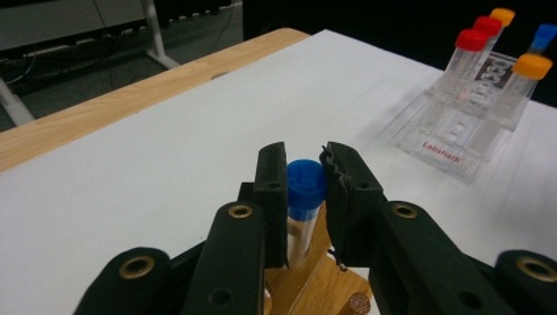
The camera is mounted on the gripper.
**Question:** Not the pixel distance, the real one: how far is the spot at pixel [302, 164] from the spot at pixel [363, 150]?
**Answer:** 23.6 centimeters.

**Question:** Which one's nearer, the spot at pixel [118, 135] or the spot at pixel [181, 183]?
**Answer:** The spot at pixel [181, 183].

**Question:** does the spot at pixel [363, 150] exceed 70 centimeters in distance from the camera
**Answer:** No.

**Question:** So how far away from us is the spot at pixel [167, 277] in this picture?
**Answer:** 5.7 centimeters.

